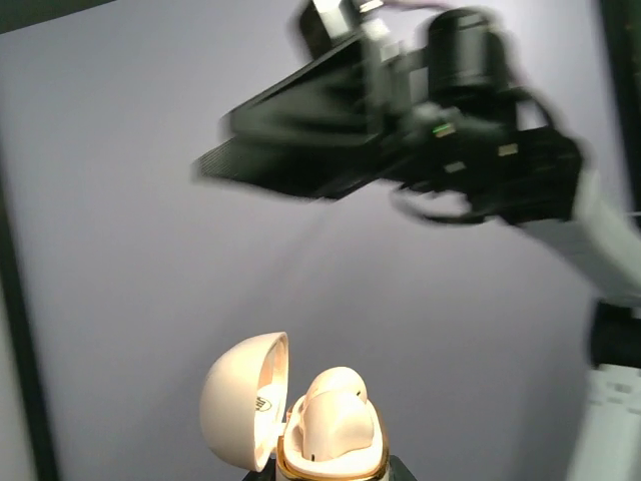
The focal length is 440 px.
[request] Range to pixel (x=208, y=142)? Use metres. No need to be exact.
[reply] roughly 0.73 m
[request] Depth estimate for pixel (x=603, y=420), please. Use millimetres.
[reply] roughly 396 mm
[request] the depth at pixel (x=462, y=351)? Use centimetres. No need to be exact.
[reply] roughly 67 cm
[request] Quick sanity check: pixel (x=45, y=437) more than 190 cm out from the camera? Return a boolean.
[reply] false
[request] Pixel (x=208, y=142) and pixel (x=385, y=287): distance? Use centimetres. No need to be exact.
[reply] roughly 37 cm
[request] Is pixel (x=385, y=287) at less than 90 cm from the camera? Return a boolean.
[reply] true
